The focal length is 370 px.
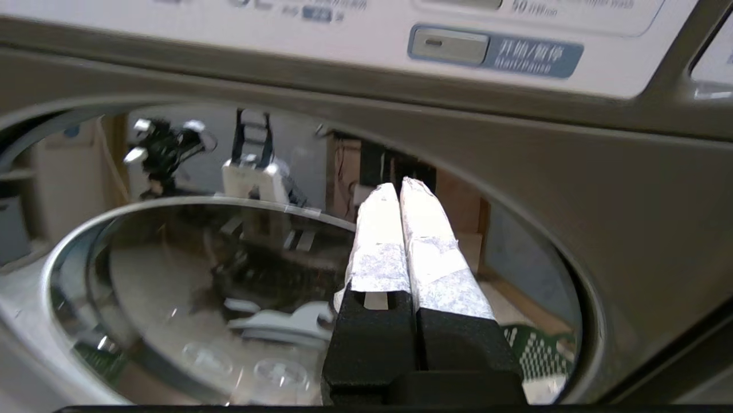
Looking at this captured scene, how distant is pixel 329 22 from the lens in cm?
14.7

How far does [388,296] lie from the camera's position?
0.084m

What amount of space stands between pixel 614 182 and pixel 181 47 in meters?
0.212

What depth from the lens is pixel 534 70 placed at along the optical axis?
0.155 m

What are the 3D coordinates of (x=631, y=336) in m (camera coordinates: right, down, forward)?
(0.182, 0.089, 0.260)

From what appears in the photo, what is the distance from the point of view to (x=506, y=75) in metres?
0.156

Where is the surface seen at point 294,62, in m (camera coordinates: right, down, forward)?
(-0.032, -0.061, 0.157)

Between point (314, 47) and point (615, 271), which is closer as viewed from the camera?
point (314, 47)

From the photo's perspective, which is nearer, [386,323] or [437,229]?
[386,323]

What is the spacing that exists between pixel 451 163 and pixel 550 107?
5.0 centimetres

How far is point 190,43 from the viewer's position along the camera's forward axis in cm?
15.6

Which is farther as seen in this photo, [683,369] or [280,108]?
[683,369]

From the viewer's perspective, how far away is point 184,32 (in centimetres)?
15.4

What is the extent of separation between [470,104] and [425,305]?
111 millimetres

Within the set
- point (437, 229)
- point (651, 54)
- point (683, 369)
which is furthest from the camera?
point (683, 369)

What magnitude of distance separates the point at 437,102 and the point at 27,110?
8.02 inches

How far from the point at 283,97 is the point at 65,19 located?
3.69 inches

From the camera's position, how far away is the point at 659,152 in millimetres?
178

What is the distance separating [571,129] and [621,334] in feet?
0.559

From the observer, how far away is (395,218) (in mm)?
108

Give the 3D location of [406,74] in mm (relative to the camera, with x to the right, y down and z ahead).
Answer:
(15, -56, 157)

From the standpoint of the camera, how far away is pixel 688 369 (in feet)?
0.970

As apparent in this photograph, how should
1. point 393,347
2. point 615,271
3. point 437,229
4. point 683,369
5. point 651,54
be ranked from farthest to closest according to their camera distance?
point 683,369 → point 615,271 → point 651,54 → point 437,229 → point 393,347
